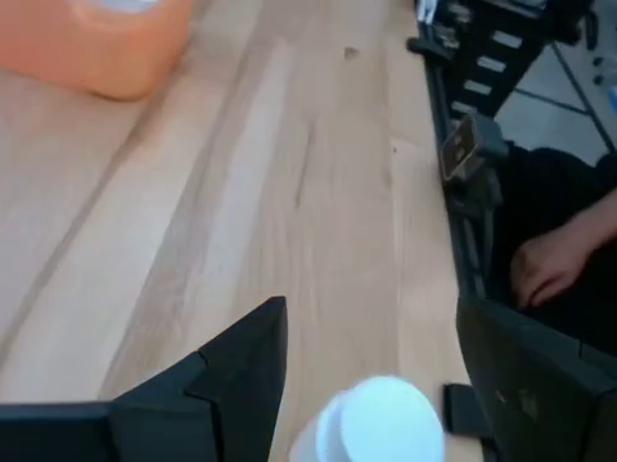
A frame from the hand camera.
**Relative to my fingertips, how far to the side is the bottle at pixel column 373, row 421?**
0.2 centimeters right

